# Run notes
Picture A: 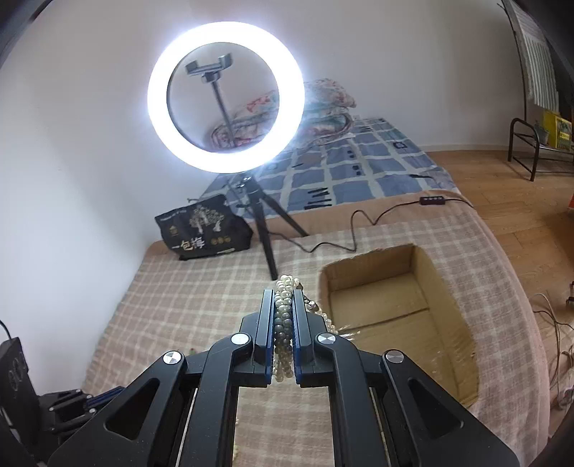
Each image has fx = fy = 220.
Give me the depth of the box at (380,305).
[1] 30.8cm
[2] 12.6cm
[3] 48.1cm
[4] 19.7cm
1
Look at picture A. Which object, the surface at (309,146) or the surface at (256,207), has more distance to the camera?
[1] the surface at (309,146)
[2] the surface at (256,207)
1
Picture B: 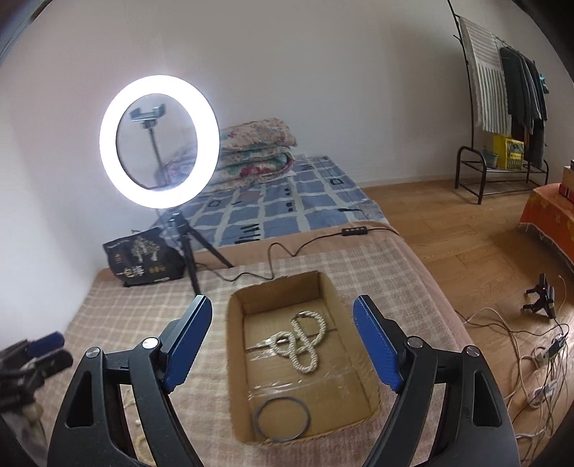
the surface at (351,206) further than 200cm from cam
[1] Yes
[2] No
2
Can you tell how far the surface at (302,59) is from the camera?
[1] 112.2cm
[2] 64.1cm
1
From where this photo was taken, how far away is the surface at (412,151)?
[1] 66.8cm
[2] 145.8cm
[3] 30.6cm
2
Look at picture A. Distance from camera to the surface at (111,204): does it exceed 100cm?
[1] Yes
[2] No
2
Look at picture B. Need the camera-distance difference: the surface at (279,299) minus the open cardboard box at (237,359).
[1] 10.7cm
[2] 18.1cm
1
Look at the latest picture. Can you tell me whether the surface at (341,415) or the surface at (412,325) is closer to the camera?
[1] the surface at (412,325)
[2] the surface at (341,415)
2
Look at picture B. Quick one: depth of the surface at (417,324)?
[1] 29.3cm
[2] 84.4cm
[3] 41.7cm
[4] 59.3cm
1
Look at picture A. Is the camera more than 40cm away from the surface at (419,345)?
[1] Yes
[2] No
2
